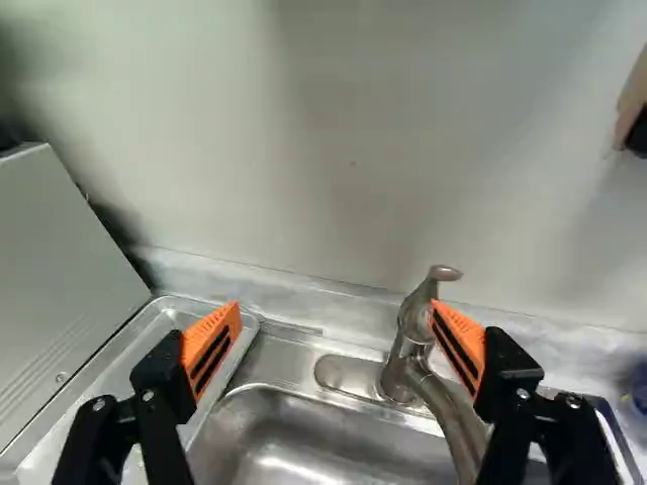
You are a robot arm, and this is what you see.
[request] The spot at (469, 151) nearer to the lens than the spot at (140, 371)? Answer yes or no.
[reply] No.
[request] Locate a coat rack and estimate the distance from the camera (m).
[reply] Not in view.
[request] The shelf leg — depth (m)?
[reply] Not in view.
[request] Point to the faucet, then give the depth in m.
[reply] (406, 354), 0.281 metres
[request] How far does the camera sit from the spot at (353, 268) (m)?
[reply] 0.387 metres.
